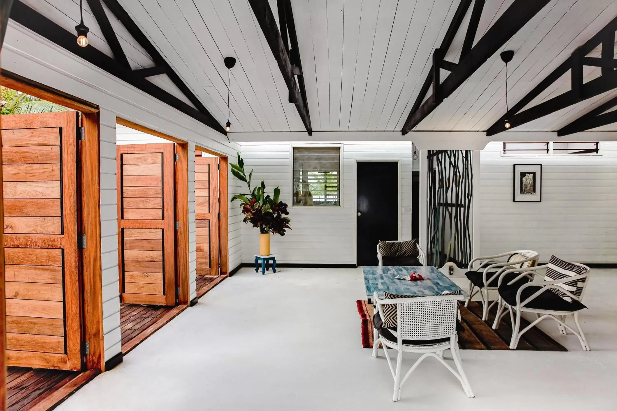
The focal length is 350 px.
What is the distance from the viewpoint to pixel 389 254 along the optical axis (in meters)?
4.81

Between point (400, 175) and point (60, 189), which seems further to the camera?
point (400, 175)

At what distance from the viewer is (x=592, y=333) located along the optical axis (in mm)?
3600

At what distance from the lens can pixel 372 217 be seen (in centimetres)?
659

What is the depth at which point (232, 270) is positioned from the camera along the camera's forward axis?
20.0ft

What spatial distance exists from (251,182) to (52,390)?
4587 mm

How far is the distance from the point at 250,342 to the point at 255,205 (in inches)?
120

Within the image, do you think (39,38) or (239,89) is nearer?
(39,38)

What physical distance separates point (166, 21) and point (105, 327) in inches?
104

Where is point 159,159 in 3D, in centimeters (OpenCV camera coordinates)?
(-180, -55, 423)

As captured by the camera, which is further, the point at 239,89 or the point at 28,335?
the point at 239,89

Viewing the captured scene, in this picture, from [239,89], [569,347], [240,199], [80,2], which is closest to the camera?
[80,2]

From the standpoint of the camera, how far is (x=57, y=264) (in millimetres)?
2738

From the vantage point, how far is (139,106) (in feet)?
10.8

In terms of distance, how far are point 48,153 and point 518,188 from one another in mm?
7160

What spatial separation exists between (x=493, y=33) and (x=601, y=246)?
20.6 ft

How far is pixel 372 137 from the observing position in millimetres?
5875

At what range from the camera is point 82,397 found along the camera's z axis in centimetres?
248

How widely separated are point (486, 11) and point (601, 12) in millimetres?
1089

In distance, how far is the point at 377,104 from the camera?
15.8 ft

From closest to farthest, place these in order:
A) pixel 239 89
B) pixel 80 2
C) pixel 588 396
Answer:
pixel 80 2
pixel 588 396
pixel 239 89

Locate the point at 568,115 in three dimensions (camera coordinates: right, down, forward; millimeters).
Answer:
(3825, -1324, 5152)

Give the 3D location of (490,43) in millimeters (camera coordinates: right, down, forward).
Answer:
(1300, -1156, 2496)
